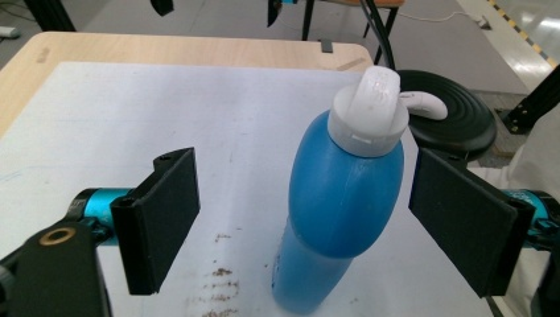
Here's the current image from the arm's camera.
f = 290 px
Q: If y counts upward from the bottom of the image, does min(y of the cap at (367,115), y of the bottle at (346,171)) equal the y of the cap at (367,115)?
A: no
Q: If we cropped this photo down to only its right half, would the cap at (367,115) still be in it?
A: yes
